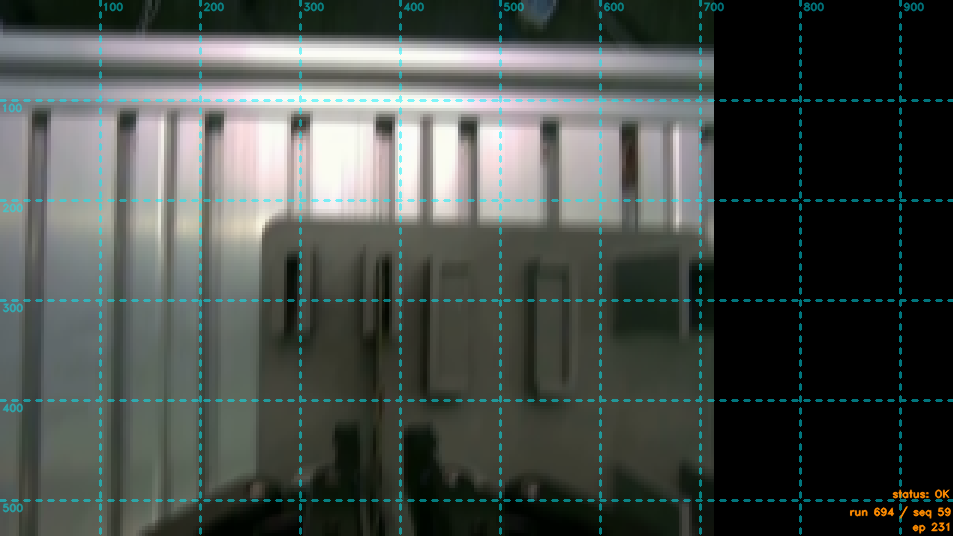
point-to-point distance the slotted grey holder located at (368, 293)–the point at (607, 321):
0.112 meters.
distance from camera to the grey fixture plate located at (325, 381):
0.194 meters.
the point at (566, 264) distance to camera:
0.188 meters.
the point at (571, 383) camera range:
0.186 meters.
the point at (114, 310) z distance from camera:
0.200 meters.
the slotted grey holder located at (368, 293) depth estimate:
0.182 meters.
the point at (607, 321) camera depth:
0.200 meters.
